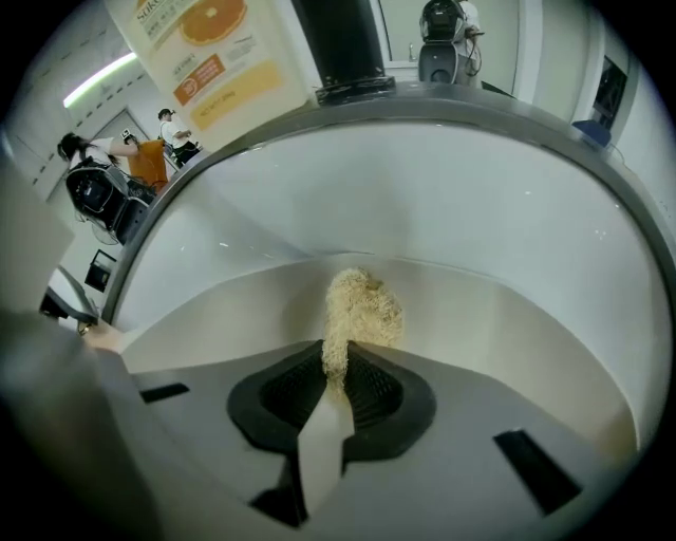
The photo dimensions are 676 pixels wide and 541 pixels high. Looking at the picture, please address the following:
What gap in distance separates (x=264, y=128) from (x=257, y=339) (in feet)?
0.570

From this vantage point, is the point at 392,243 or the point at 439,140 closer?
the point at 439,140

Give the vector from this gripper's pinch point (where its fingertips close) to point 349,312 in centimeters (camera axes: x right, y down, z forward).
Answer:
(1.5, -1.8, 1.0)

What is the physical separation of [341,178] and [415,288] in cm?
9.6

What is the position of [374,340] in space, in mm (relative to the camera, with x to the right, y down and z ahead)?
(28, 60, 119)

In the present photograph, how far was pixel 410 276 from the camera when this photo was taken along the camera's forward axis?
0.116 m

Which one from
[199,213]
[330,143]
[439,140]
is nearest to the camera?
[439,140]

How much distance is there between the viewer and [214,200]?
14.7 cm

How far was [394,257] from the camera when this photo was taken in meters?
0.123

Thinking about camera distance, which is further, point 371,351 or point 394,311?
point 394,311

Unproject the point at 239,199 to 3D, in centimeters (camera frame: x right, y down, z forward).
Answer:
(-10.4, -7.0, 14.3)

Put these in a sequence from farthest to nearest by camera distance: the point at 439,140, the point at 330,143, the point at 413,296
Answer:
1. the point at 413,296
2. the point at 330,143
3. the point at 439,140

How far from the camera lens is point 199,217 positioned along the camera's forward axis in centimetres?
15.0

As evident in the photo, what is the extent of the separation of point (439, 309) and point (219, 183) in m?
0.240

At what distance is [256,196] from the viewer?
135mm

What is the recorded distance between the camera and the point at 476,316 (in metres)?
0.088

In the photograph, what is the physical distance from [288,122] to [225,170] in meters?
0.093

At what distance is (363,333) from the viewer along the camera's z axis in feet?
0.381

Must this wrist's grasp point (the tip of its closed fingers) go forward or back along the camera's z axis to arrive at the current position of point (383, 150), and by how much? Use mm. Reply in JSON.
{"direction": "back", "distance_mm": 30}

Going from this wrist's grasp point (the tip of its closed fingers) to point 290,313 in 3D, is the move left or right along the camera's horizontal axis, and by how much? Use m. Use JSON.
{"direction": "left", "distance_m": 0.038}

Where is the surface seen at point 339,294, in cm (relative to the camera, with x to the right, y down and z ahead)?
(0.0, 2.3, 12.4)

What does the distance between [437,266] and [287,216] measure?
0.133m

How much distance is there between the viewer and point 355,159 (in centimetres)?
8.6

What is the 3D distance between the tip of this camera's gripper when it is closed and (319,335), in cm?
4.1

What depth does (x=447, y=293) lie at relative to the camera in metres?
0.102

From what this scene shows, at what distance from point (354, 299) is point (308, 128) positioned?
0.124 meters

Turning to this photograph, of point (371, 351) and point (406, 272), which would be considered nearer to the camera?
point (371, 351)
